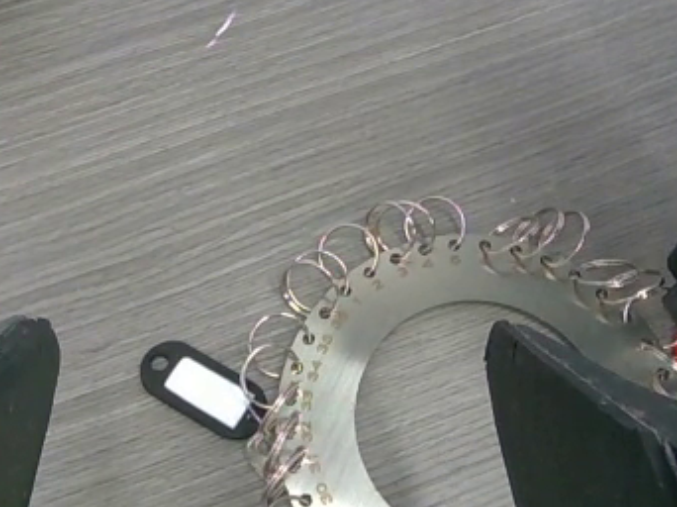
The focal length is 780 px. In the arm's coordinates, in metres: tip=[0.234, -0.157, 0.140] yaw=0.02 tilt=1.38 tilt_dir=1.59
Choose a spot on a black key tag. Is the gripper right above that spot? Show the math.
Black key tag: pixel (189, 381)
Going straight down, the gripper lands at: (288, 478)
Offset right in the image ~ -0.034 m
Offset up in the image ~ 0.034 m
Image right, in the arm's axes = (cos(yaw), sin(yaw)) = (cos(0.02), sin(0.02)) = (1.000, 0.020)
Image up, in the arm's axes = (-sin(yaw), cos(yaw)) = (-0.020, 1.000)
Move = offset right * image right + offset up * image up = -0.034 * (1.000, 0.020) + 0.034 * (-0.020, 1.000) = (-0.035, 0.033) m
Goal = tip + move = (0.234, -0.157) + (-0.035, 0.033) = (0.199, -0.124) m
Length of the move = sqrt((-0.035)**2 + 0.033**2) = 0.048 m
Lined up (within 0.02 m)? 0.048 >= 0.02, so no
